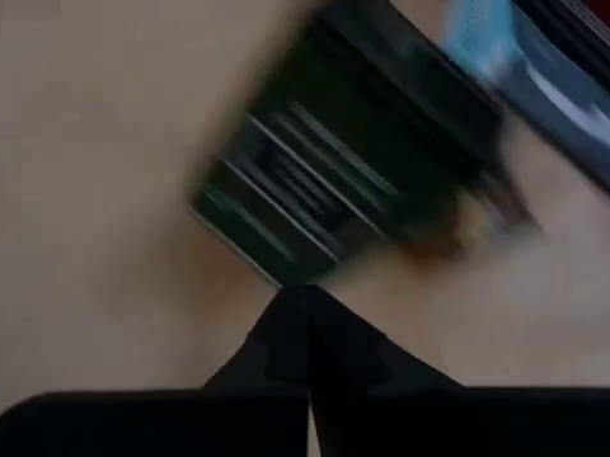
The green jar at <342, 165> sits ten centimetres from the camera.
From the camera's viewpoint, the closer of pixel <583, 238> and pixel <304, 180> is pixel <304, 180>.
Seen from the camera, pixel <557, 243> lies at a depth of twenty-seven centimetres.
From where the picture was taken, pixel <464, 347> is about eighteen centimetres away.
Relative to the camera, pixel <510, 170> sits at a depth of twenty-eight centimetres.
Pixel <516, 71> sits thirty-five centimetres from the camera.
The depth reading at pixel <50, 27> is fourteen centimetres.
